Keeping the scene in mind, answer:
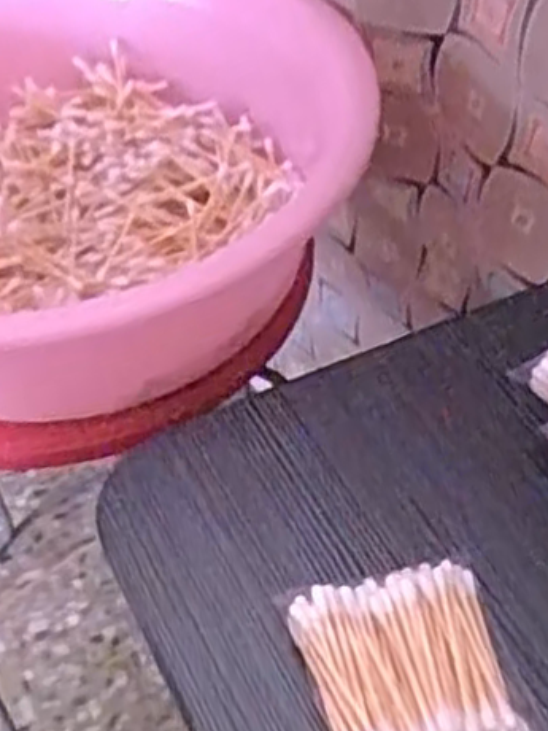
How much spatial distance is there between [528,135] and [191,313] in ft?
0.748

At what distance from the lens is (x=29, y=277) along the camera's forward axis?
582 mm

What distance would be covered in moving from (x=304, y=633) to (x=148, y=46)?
0.442 meters

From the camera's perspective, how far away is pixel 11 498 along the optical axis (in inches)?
41.24

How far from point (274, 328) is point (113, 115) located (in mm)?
176

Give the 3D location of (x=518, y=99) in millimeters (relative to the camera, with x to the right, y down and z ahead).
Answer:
(131, -140, 570)

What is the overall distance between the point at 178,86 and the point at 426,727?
18.56 inches

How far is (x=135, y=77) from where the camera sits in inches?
27.30

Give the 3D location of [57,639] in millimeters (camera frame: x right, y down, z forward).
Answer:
(-195, 249, 939)

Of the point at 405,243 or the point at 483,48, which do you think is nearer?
the point at 483,48

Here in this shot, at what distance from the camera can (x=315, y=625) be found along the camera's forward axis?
36.0cm

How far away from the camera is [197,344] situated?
50.6cm

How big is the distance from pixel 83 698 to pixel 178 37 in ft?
1.804

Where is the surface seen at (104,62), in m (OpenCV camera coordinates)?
(-0.106, -0.189, 0.693)

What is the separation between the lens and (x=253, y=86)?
26.56 inches

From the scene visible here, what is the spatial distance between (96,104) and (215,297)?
24.6cm

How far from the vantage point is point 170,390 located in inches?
21.21

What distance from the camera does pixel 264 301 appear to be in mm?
535

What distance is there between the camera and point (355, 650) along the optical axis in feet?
1.159
